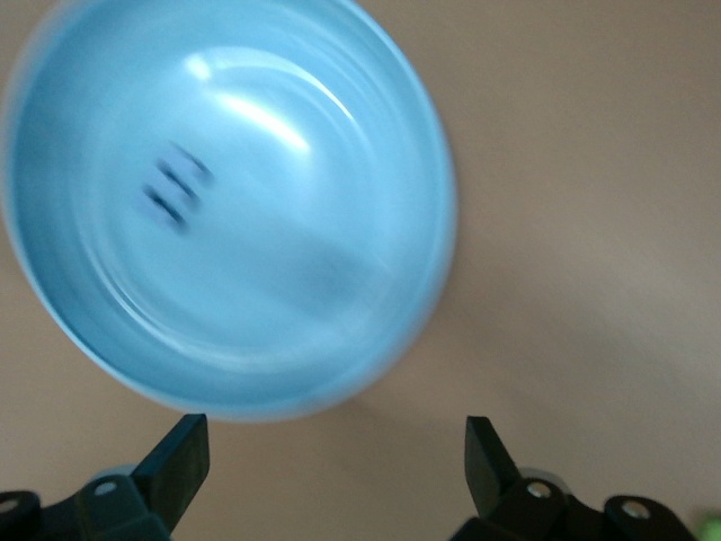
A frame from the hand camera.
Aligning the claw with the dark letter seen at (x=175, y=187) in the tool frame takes 3 in left and 4 in up.
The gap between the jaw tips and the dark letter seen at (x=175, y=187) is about 5 in.
